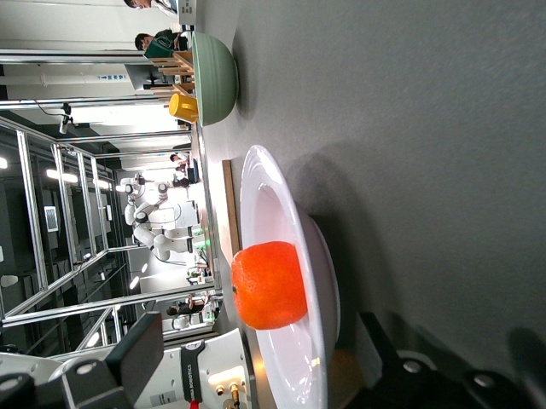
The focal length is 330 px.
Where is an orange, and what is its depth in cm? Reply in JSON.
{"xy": [266, 273], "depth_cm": 23.5}
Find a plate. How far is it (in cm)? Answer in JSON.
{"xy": [296, 351], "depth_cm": 26.9}
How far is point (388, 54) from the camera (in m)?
0.136
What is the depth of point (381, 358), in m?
0.113
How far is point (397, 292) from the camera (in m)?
0.150
